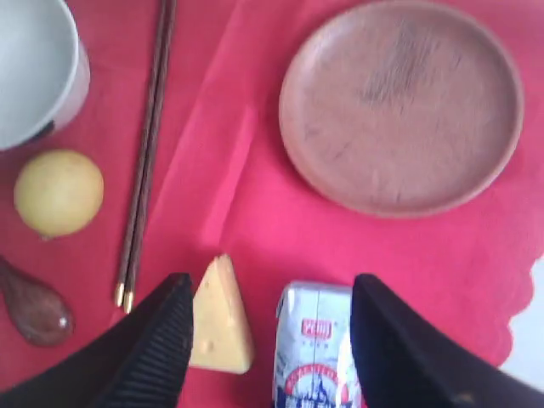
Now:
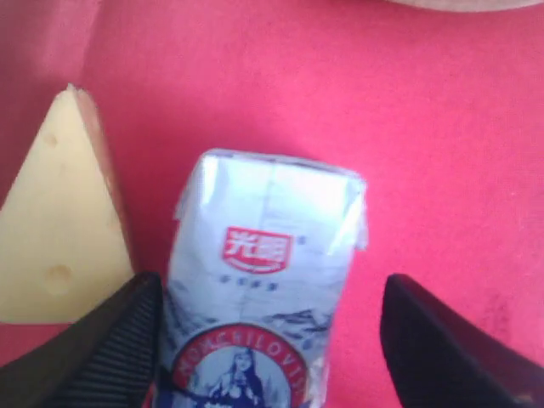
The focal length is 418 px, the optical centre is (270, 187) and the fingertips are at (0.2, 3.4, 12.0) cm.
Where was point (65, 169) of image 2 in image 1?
[212, 298]
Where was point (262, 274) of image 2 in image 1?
[320, 340]
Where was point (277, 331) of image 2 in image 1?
[330, 366]
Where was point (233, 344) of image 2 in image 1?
[311, 373]
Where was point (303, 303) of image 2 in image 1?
[340, 352]
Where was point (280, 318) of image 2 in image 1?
[331, 360]
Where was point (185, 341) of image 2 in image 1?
[289, 372]
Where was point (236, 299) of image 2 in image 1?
[310, 352]
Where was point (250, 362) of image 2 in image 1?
[320, 381]
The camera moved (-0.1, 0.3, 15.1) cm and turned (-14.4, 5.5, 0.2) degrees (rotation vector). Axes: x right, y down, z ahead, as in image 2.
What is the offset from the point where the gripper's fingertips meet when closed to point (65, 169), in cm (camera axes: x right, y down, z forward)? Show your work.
In image 1: (212, 298)
Lens distortion: small
With the camera's turn undone = (212, 298) rotated by (14.4, -5.5, -0.2) degrees = (173, 192)
Parallax in x = 173 - 65 = 108 px
Pixels from centre = 173 - 270 = -97 px
Depth = (focal length × move right - pixels from centre × move ahead) / parallax = (418 × (-0.1) - (-97) × 15.1) / 108 = (-41.8 - (-1464.7)) / 108 = 1422.9 / 108 = 13.2 cm
Right of the camera = (x - centre x) × depth / focal length = (65 - 270) × 13.2 / 418 = -6.5 cm
Down from the camera = (y - centre y) × depth / focal length = (169 - 187) × 13.2 / 418 = -0.6 cm
From the fingertips = (right, down, depth) - fingertips = (-6.5, -0.6, 13.2) - (0.2, 3.4, 12.0) = (-6.7, -4.0, 1.2) cm
Would closing now pinch that exact spot? no
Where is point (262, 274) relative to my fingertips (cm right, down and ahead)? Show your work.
In image 1: (320, 340)
Lens distortion: small
With the camera's turn undone = (320, 340) rotated by (14.4, -5.5, -0.2) degrees = (278, 228)
Parallax in y = 228 - 274 = -46 px
Pixels from centre = 228 - 187 = 41 px
Depth = (focal length × move down - pixels from centre × move ahead) / parallax = (418 × 0.3 - 41 × 15.1) / (-46) = (125.4 - 619.1) / (-46) = -493.7 / (-46) = 10.7 cm
Right of the camera = (x - centre x) × depth / focal length = (262 - 270) × 10.7 / 418 = -0.2 cm
Down from the camera = (y - centre y) × depth / focal length = (274 - 187) × 10.7 / 418 = 2.2 cm
From the fingertips = (right, down, depth) - fingertips = (-0.2, 2.2, 10.7) - (0.2, 3.4, 12.0) = (-0.4, -1.2, -1.3) cm
Would closing now pinch that exact spot? maybe
